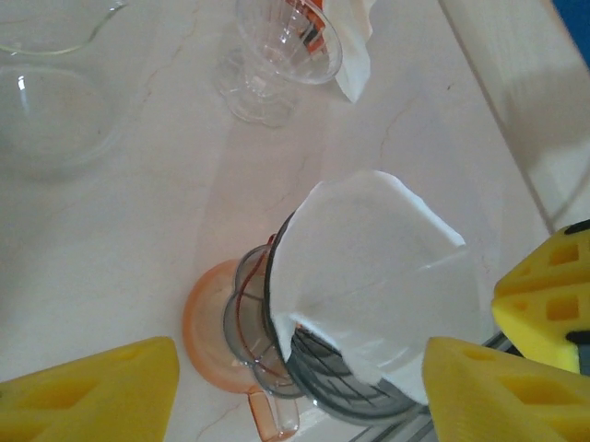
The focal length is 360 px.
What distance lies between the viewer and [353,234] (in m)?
0.169

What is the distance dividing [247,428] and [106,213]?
19.8cm

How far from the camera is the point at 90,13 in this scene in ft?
1.057

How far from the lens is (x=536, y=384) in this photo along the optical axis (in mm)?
70

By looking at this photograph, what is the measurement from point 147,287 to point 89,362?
0.693ft

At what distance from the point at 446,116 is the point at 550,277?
0.467 m

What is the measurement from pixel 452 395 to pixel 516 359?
0.016 metres

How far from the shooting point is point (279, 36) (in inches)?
16.56

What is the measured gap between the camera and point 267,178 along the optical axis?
0.357 metres

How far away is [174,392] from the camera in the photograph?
94 mm

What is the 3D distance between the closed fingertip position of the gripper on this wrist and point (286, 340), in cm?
4.0

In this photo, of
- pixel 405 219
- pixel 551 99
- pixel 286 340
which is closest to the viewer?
pixel 286 340

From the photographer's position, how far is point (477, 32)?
25.60 inches

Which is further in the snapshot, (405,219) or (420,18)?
(420,18)

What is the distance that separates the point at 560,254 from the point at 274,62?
0.350m

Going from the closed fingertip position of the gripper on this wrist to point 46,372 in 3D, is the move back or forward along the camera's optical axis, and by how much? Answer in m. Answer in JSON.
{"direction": "back", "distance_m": 0.022}

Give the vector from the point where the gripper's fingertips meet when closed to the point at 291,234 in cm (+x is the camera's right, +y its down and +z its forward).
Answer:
(-0.3, -2.9, 5.2)

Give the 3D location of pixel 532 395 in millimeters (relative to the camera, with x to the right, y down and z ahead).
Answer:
(47, 35, 71)

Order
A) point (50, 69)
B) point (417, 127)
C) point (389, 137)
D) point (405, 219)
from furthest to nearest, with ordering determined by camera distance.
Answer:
1. point (417, 127)
2. point (389, 137)
3. point (50, 69)
4. point (405, 219)

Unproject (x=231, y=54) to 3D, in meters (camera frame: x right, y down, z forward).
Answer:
(-0.068, -0.176, 0.384)

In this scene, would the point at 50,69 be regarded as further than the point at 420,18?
No

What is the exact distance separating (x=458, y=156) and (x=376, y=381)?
0.458 metres

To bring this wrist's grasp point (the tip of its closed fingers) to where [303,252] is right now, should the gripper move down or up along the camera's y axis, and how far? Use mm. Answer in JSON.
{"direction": "up", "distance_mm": 22}

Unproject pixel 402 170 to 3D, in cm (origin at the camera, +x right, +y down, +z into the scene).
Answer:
(13.5, -6.3, 45.6)

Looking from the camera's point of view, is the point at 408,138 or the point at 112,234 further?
the point at 408,138

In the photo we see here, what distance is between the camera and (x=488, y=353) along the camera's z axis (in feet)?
0.263

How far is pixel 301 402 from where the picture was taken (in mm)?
303
